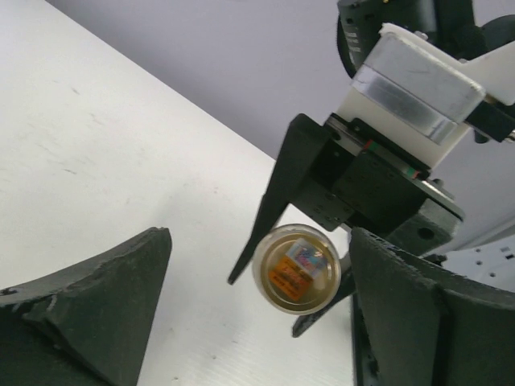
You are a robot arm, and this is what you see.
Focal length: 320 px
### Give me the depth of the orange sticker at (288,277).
Around 148 mm

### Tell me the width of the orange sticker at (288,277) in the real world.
Around 18 mm

